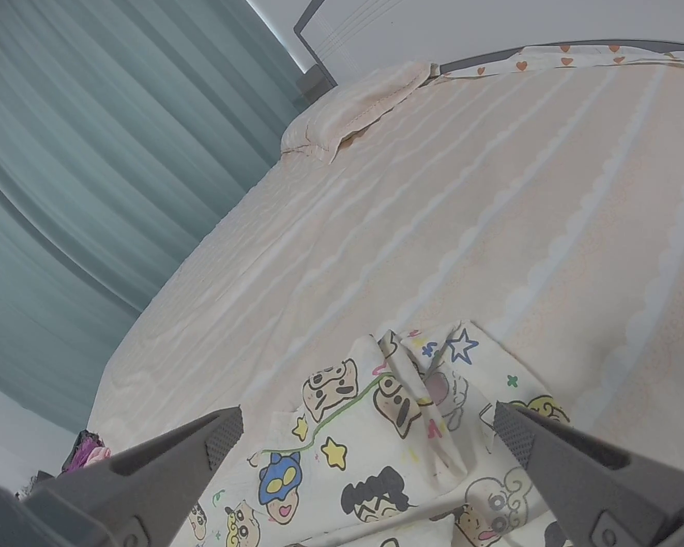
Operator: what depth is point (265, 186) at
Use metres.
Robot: 0.996m
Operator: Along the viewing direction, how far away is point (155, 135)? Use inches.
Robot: 46.5in
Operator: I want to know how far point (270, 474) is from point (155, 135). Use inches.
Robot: 64.7in
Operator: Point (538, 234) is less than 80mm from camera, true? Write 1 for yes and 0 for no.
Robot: 0
